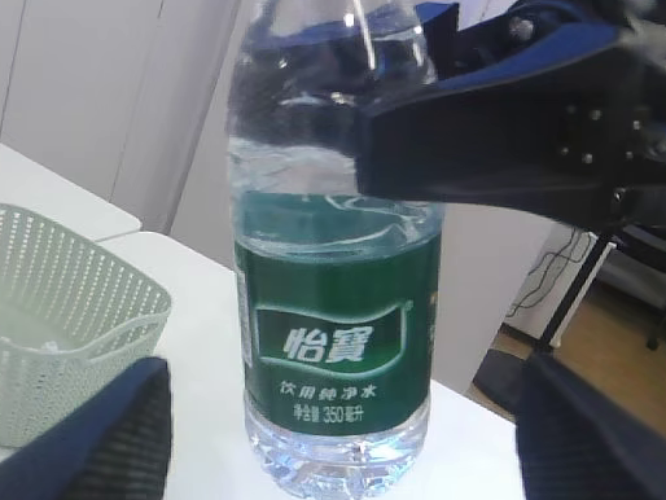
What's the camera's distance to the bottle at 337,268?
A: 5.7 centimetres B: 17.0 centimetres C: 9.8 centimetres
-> B: 17.0 centimetres
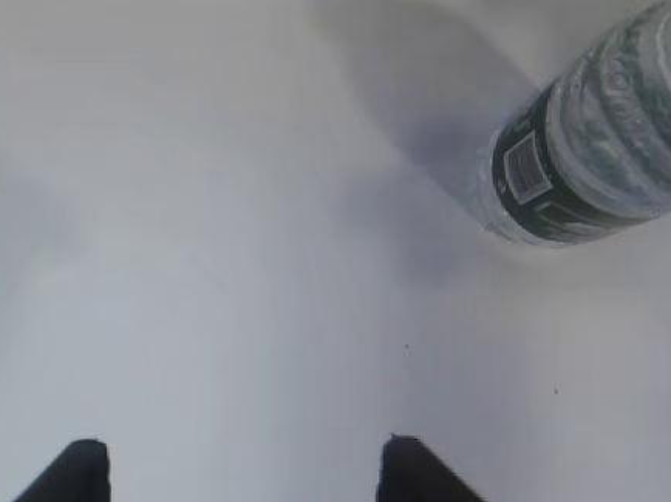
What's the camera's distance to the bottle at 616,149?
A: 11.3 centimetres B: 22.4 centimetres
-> B: 22.4 centimetres
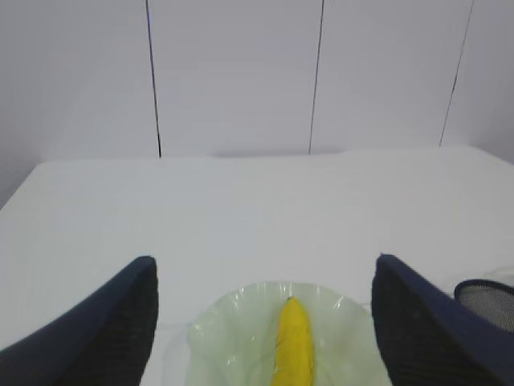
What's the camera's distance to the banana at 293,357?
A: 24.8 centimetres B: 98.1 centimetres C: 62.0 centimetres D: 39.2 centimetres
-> D: 39.2 centimetres
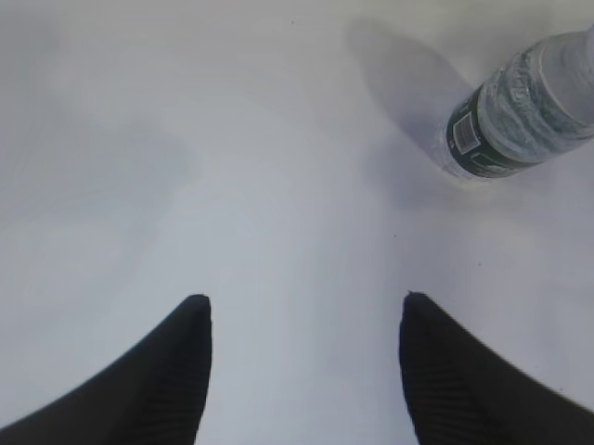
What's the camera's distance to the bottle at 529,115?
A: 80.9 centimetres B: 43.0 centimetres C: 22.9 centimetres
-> C: 22.9 centimetres
